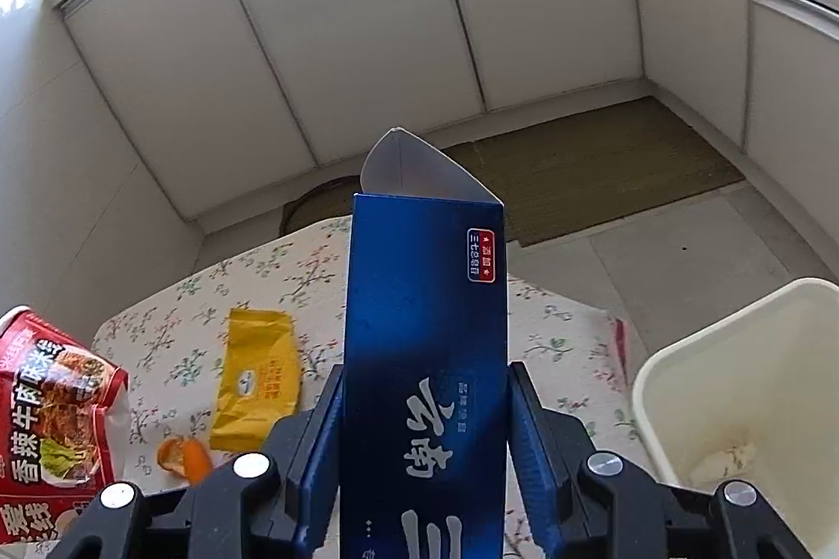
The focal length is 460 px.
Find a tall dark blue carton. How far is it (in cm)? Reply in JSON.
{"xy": [423, 437], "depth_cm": 10.1}
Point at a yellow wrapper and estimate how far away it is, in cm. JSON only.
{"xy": [260, 370], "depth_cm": 37.0}
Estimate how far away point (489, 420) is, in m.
0.104
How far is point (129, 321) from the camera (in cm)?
51.3
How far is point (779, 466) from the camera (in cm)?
35.9
